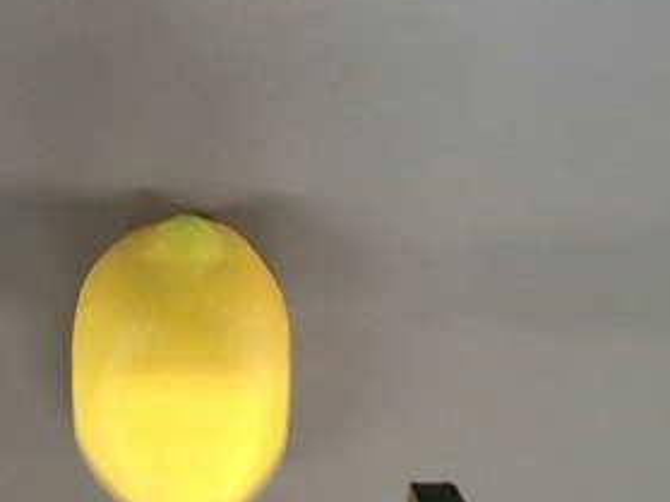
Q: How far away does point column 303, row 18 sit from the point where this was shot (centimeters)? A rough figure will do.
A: Approximately 24 cm
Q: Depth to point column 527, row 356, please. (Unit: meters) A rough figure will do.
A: Approximately 0.29 m
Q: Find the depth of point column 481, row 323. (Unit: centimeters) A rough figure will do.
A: Approximately 29 cm
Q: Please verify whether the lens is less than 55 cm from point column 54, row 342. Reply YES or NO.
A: YES
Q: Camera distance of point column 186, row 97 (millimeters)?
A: Approximately 249 mm
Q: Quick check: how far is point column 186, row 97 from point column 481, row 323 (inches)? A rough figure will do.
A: Approximately 4 in
